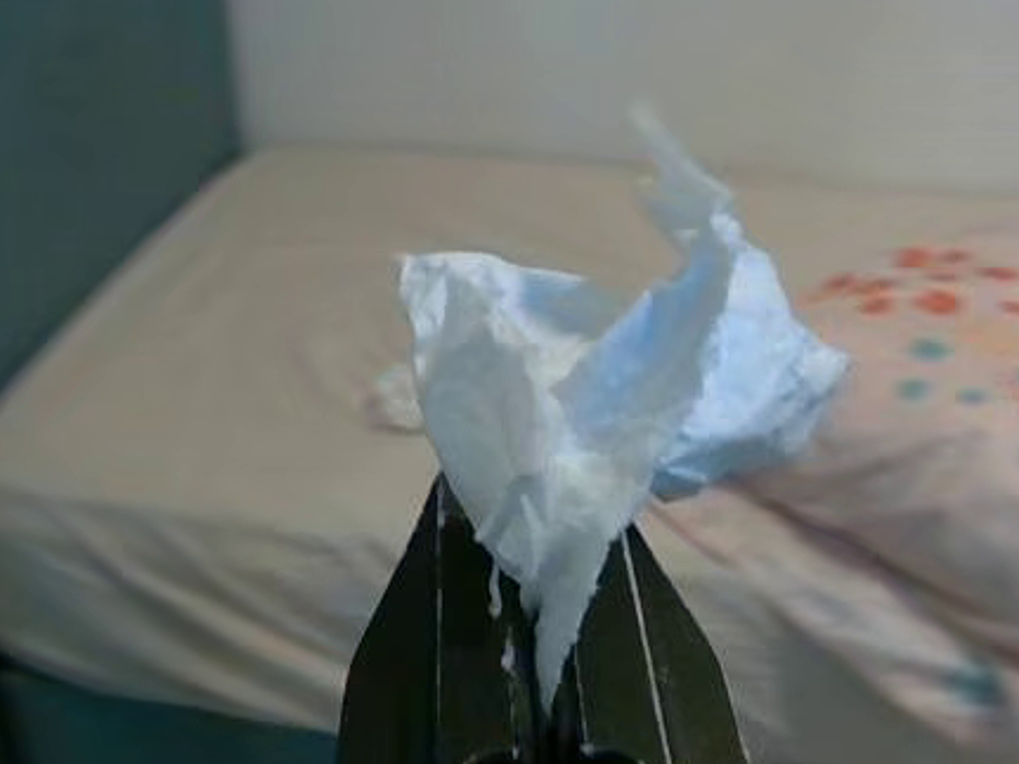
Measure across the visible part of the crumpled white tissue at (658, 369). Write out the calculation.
Actual size ≈ 3.5 cm
Opposite edges: (455, 493), (783, 294)
Apparent size = √((783 − 455)² + (493 − 294)²) = 384 px
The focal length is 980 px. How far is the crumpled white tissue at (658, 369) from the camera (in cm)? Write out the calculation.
Distance = focal length × actual size ÷ apparent size = 980 × 3.5 ÷ 384 = 8.9 cm
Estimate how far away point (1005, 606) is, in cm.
58.3
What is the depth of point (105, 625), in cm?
75.0
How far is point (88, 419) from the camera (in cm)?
81.1
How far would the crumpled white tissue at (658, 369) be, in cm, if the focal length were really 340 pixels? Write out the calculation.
Distance = focal length × actual size ÷ apparent size = 340 × 3.5 ÷ 384 = 3.1 cm
